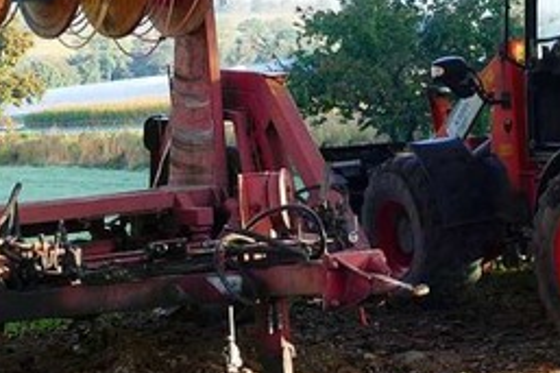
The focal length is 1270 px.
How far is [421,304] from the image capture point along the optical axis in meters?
7.97

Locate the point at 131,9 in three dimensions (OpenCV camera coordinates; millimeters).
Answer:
(-731, -877, 6372)

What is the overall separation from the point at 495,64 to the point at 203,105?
1.86m

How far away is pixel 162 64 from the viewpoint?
7.06 m

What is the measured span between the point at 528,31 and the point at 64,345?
3139 mm

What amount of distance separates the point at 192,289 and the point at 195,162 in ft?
5.47

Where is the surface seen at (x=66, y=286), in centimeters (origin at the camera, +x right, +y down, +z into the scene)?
(-86, 40, 532)

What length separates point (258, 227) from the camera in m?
5.83

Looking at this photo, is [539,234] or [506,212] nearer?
[539,234]

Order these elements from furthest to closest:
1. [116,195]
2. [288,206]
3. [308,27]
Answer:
[308,27] > [116,195] > [288,206]

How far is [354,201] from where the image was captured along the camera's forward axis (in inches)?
354

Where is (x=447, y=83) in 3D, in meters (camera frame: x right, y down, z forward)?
(1.03, -0.63, 7.71)

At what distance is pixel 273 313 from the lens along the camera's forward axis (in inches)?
213

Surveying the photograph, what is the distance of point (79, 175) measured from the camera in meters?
16.0

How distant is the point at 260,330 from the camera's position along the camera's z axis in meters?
5.44

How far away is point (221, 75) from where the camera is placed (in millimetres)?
6855

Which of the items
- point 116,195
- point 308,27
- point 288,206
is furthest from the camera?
point 308,27

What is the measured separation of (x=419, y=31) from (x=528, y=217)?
31.8 feet

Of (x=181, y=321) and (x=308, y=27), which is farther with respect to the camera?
(x=308, y=27)

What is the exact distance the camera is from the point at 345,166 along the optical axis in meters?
9.05

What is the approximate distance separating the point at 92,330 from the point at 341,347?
5.23 feet

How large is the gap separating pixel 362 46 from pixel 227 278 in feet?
37.5
